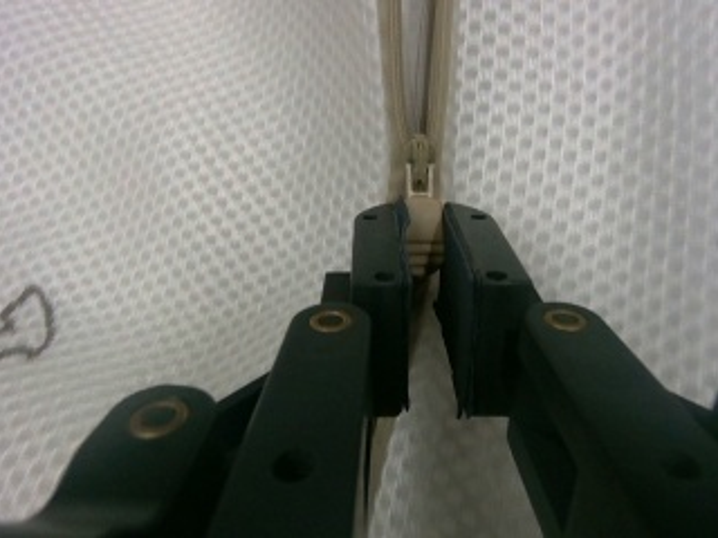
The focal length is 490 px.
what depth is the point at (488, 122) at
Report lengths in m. 0.112 m
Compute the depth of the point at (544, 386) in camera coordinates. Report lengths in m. 0.061 m
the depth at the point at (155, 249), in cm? 13.3 cm
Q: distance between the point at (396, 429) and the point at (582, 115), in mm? 82 mm
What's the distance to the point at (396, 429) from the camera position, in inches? 4.0 in
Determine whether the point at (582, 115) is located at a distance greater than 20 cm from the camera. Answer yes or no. No
